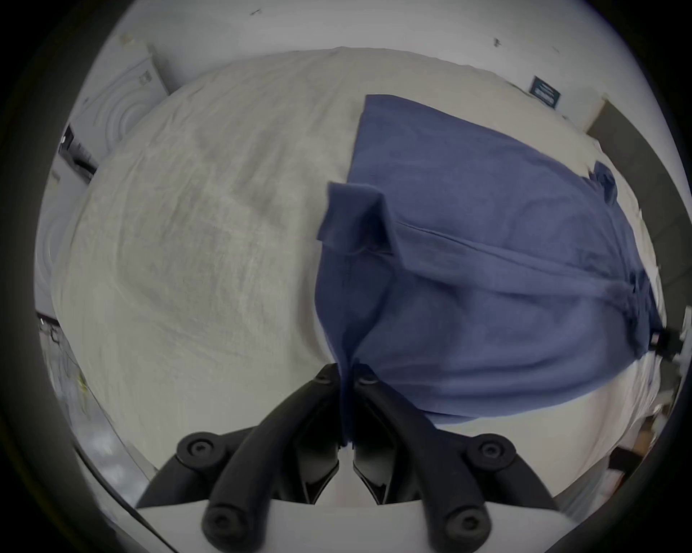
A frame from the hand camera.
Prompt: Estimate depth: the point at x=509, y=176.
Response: 14.8 cm.

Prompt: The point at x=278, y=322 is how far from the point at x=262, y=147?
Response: 17.2 cm.

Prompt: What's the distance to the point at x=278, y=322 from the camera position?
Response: 11.8 cm.

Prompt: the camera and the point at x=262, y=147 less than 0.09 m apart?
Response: No.

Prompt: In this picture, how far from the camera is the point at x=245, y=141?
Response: 17.5 cm.

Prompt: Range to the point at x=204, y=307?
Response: 12.2 cm.

